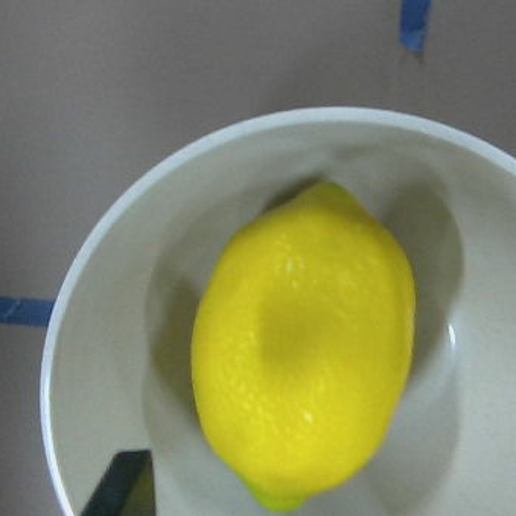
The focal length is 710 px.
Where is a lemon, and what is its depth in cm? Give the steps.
Position in the image: (303, 321)
Edge pixels: (222, 253), (384, 434)
Apparent size = √((384 - 222)² + (434 - 253)²) = 243 px
Actual size ≈ 7.3 cm
Depth = focal length × actual size / apparent size = 710 × 7.3 / 243 = 21.3 cm
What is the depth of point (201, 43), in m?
0.265
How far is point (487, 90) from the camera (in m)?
0.261
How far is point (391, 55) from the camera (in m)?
0.262
